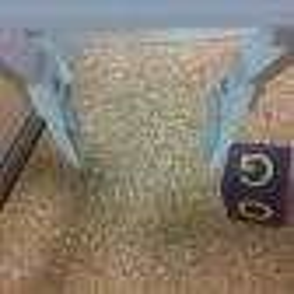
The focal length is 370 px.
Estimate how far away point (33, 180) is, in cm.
28.9
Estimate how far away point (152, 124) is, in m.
0.29
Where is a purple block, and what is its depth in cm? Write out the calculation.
Location: (253, 183)
Opposite edges: (252, 220), (258, 146)
Apparent size = √((258 - 252)² + (220 - 146)²) = 74 px
Physical size ≈ 4.3 cm
Depth = focal length · physical size / apparent size = 370 · 4.3 / 74 = 21.5 cm
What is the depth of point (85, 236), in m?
0.25
